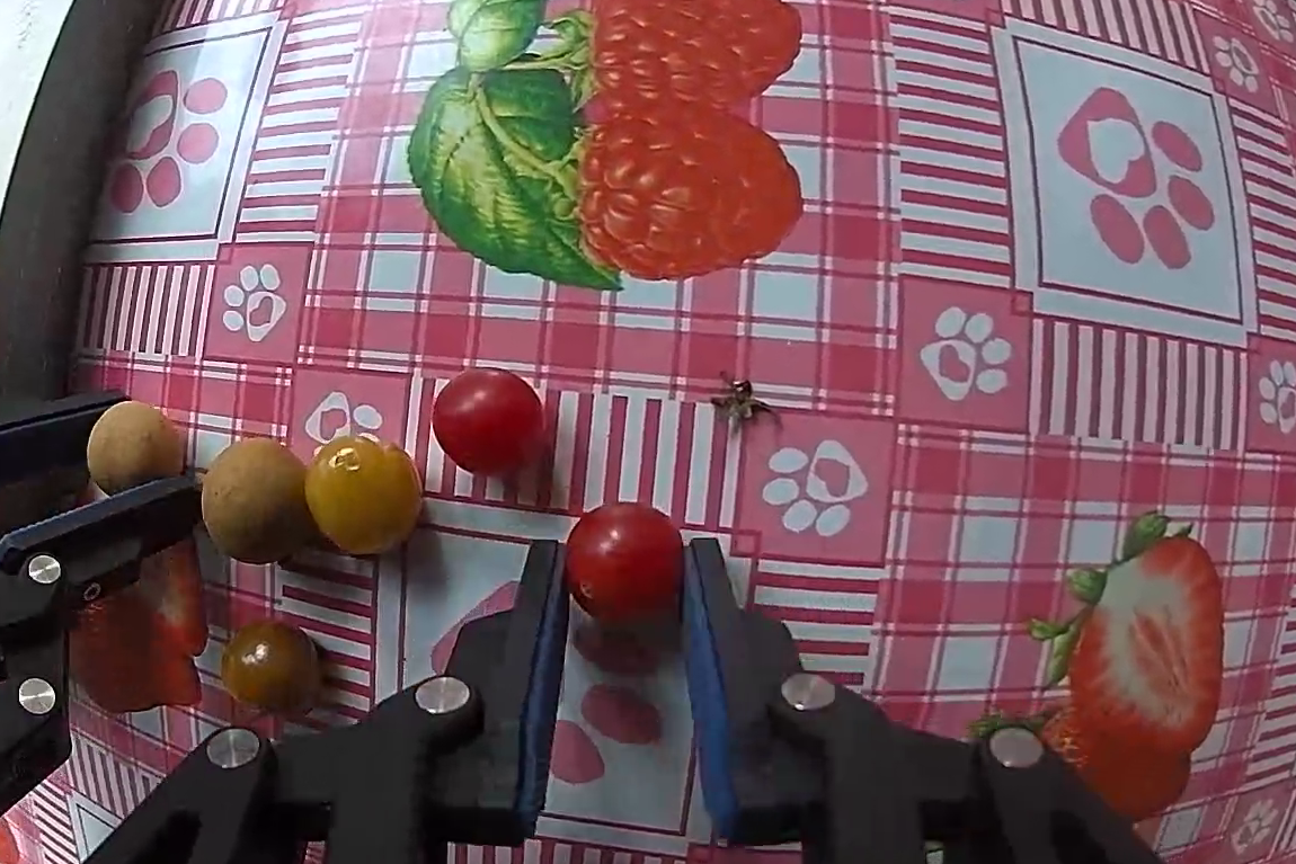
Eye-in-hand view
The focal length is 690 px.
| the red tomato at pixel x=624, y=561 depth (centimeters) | 10.9 |
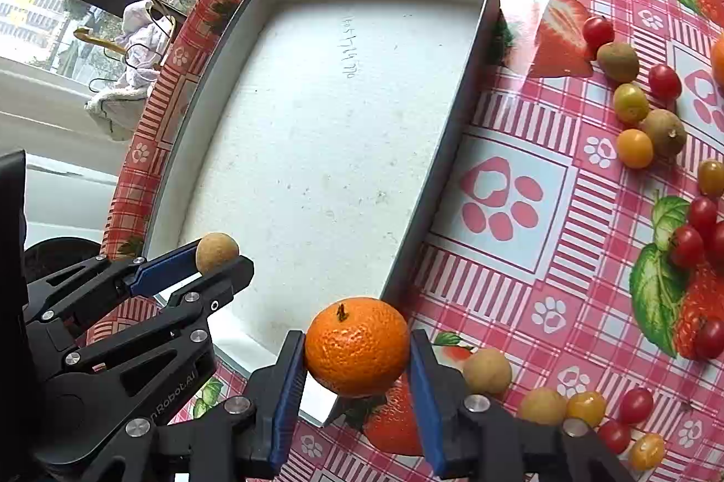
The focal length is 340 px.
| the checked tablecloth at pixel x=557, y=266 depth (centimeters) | 15.2 |
